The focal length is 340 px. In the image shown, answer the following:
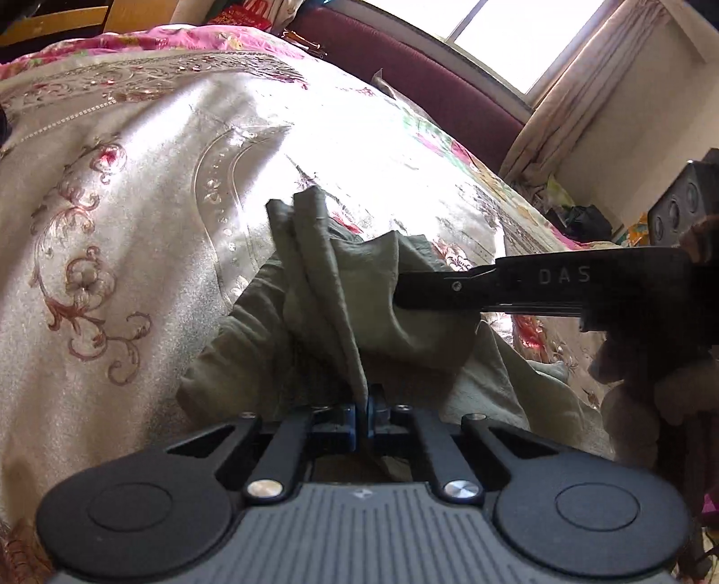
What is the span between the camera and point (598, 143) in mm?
1691

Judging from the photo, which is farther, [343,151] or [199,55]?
[199,55]

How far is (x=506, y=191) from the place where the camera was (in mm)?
1004

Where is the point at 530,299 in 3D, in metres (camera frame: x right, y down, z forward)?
(0.063, -0.005, 0.114)

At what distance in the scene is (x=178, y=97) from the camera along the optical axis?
0.265 meters

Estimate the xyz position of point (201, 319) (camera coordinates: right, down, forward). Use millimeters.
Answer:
(-86, 4, 164)

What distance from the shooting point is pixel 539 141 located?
69.53 inches

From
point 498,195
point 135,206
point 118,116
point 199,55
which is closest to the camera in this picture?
point 135,206

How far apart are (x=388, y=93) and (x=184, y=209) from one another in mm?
1824

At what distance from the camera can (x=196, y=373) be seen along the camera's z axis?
124 mm

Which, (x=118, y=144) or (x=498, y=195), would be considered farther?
(x=498, y=195)

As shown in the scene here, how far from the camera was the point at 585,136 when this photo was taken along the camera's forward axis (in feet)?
5.545

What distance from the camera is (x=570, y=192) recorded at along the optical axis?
1961mm

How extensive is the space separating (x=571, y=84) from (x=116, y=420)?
8.141 feet

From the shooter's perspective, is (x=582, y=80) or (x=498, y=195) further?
(x=582, y=80)

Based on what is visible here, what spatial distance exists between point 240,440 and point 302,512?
3.4 cm

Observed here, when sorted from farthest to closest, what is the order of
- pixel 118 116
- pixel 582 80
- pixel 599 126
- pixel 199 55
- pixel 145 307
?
pixel 599 126 > pixel 582 80 > pixel 199 55 > pixel 118 116 > pixel 145 307

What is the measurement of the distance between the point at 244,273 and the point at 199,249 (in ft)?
0.107

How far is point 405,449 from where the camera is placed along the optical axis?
0.096 m

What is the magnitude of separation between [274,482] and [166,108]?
34.7cm

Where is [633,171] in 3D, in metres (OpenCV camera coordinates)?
(1.894, -0.981, 1.615)

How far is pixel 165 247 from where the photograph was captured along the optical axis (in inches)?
6.94

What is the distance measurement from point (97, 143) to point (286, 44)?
1.139m
